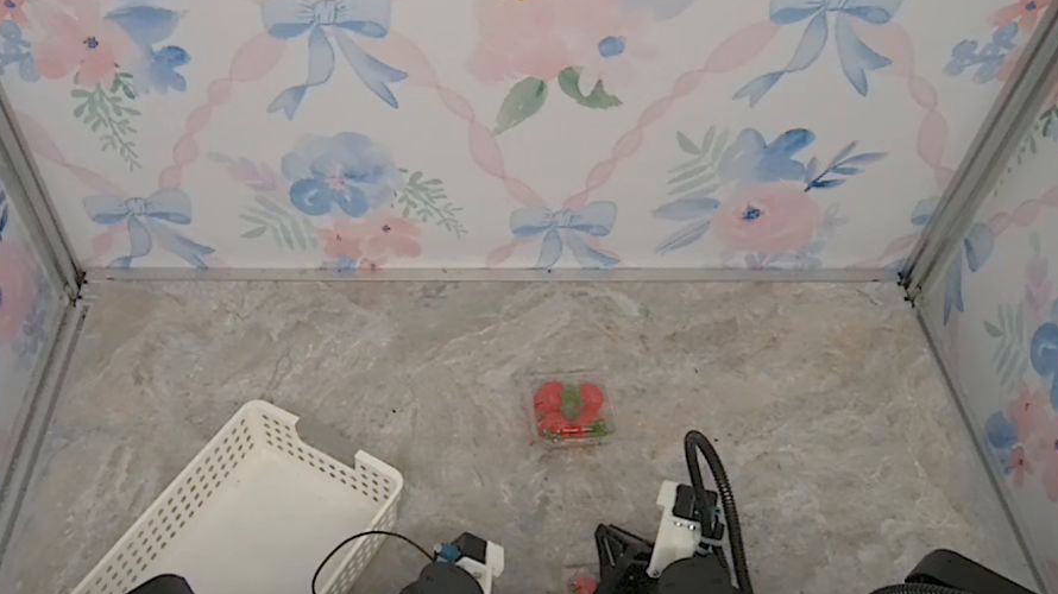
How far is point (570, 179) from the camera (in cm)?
115.7
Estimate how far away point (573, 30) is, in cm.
100.0
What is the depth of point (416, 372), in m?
1.132
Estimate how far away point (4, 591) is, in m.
0.962
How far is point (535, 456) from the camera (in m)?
1.053
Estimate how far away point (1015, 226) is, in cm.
107.7
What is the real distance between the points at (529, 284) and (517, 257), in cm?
4.6
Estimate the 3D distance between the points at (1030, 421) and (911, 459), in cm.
14.4
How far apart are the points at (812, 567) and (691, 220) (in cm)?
48.7
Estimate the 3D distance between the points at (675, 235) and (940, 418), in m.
0.403
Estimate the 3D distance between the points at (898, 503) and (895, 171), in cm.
42.8
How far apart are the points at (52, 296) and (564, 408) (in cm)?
73.8
